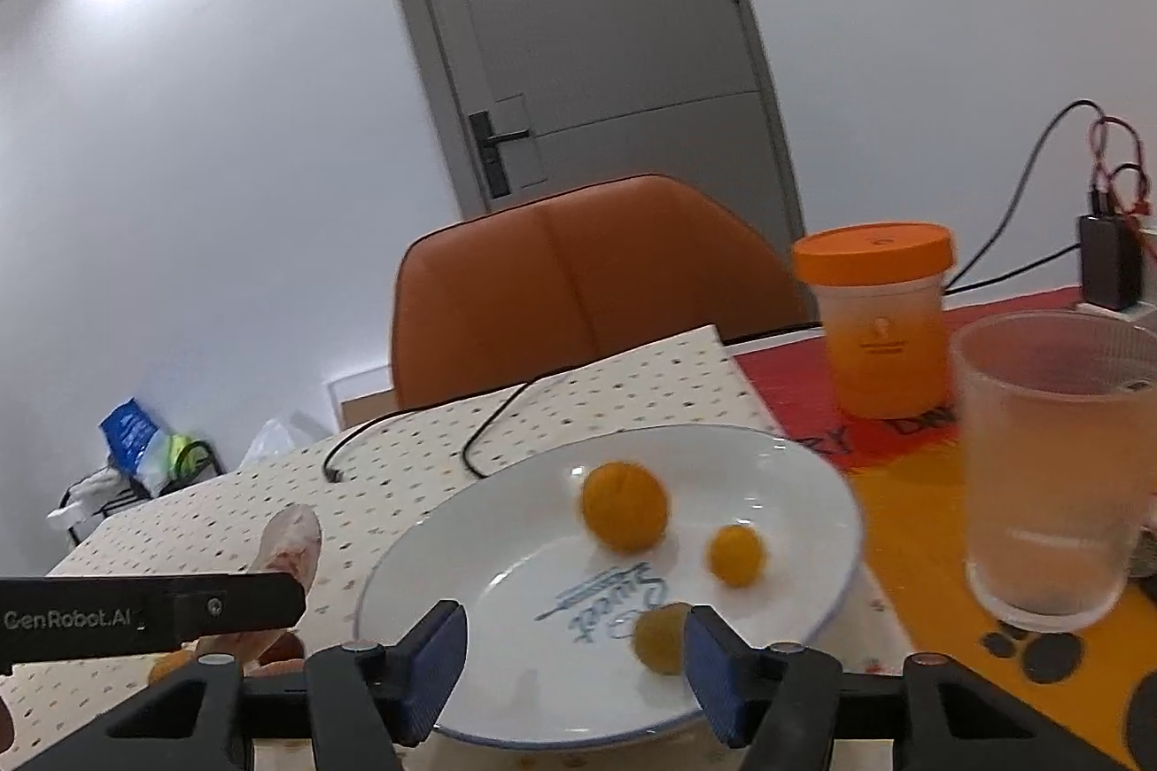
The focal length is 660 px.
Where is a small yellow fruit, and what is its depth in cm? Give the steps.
Position in the image: (737, 555)
Opposite edges: (723, 582), (751, 527)
Size in pixels = √((751 - 723)² + (582 - 527)²) = 62 px
Actual size ≈ 2.5 cm
Distance from the camera = focal length · actual size / size in pixels = 660 · 2.5 / 62 = 26.6 cm
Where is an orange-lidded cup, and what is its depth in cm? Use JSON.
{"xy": [874, 279], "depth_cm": 31.9}
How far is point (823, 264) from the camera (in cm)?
33.7
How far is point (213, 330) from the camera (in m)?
1.71
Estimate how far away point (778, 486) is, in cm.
27.6
